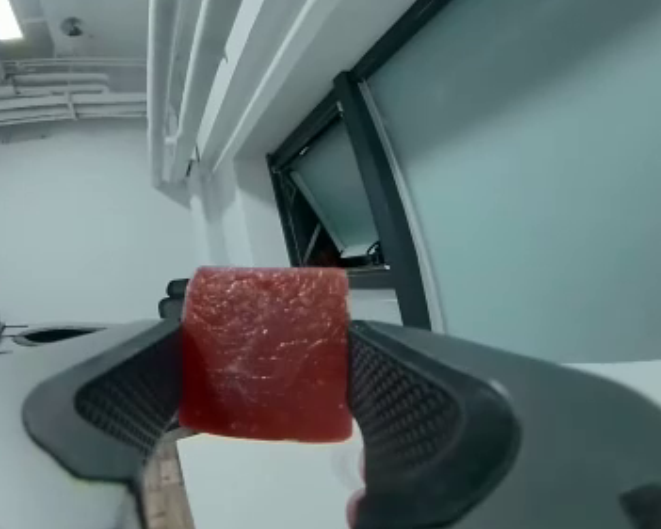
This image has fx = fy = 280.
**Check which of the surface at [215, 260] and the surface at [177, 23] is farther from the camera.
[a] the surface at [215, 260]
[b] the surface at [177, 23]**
[a] the surface at [215, 260]

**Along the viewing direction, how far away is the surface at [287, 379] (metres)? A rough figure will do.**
0.1m

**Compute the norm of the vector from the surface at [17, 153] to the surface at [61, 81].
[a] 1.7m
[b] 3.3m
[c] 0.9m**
[c] 0.9m

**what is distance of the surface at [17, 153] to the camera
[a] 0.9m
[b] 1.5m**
[b] 1.5m

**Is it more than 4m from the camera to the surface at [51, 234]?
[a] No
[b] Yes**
[a] No

